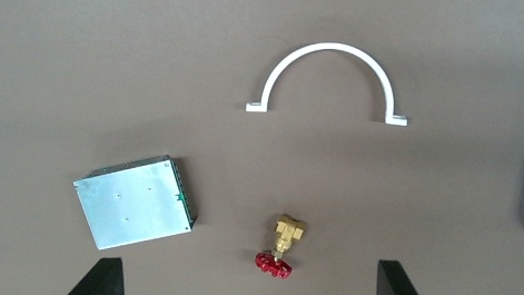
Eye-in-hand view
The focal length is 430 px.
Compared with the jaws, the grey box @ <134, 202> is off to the left.
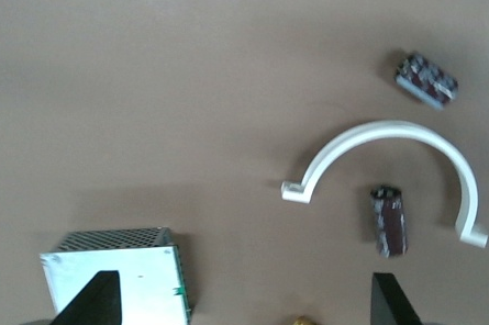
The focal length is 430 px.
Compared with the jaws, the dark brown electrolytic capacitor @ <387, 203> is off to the right.
